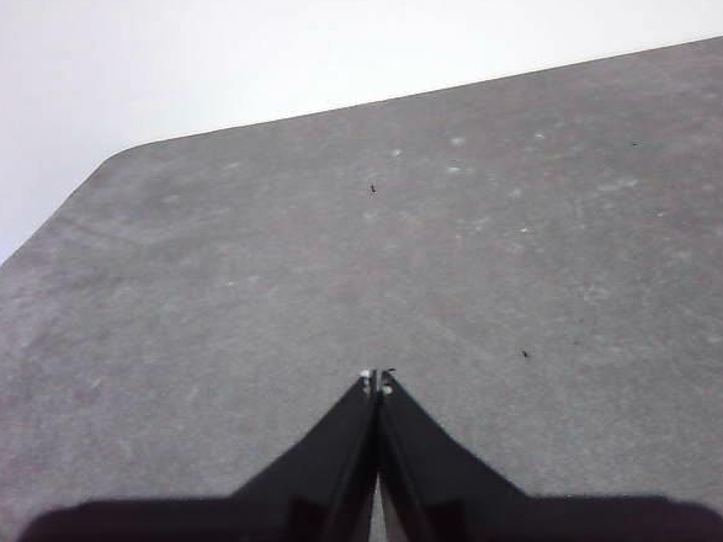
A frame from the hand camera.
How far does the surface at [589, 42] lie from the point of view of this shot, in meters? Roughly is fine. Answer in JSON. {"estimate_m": 0.72}
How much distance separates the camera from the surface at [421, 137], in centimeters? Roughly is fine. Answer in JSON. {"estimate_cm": 61}
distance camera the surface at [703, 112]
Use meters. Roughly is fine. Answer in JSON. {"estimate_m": 0.53}
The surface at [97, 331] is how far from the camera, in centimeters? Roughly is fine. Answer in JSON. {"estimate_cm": 40}
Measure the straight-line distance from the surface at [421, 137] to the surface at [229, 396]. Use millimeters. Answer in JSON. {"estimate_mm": 391}
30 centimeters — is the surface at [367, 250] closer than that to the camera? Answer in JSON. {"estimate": false}
